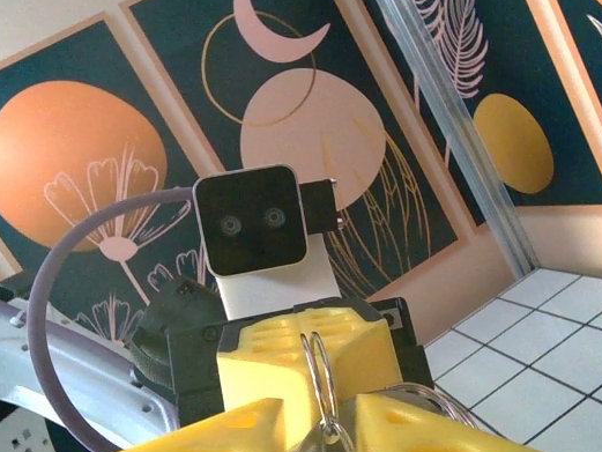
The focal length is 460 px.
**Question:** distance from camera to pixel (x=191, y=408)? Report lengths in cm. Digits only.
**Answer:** 17.0

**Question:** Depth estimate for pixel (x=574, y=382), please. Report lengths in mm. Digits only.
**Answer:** 512

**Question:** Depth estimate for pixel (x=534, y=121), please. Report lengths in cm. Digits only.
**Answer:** 67.4

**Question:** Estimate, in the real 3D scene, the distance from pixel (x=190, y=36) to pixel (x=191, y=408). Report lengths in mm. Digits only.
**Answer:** 703

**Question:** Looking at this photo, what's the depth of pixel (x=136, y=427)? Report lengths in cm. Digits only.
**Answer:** 27.9

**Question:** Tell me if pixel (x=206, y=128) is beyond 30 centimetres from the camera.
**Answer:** yep

